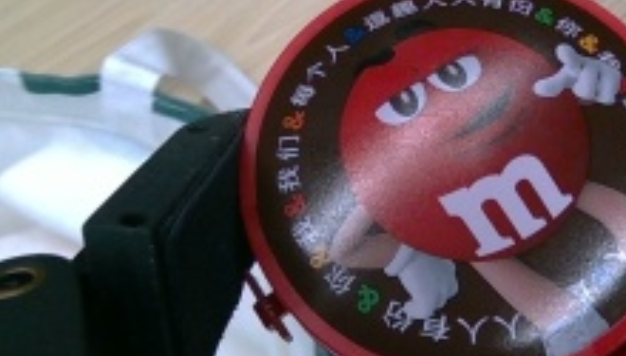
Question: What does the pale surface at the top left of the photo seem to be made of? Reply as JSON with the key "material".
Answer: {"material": "wood or a wood-look finish"}

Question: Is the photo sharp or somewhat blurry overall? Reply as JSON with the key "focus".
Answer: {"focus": "somewhat blurry"}

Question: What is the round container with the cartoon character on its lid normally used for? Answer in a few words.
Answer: Holding candy

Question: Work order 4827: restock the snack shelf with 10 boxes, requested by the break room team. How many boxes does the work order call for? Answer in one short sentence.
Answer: The work order calls for 10 boxes.

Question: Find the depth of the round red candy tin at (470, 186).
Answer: about 85mm

